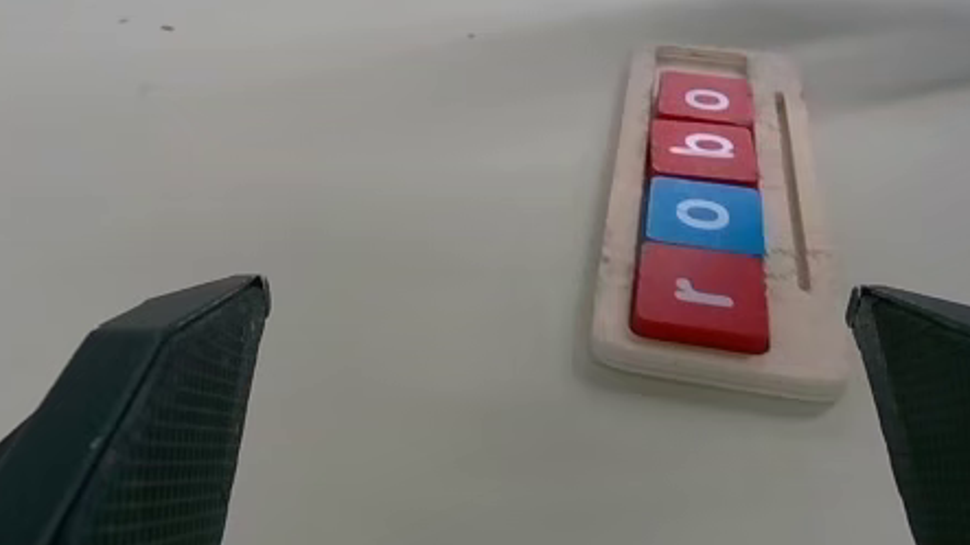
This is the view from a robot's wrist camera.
(1) Planning a pinch grasp: is the block seen at <703, 298> narrower than the 1.3 centimetres finger gap? (Y/N)
Solution: N
(2) How far into the scene is the block seen at <703, 298>, counting from the camera? Tell me briefly.
Solution: Maybe 20.0 centimetres.
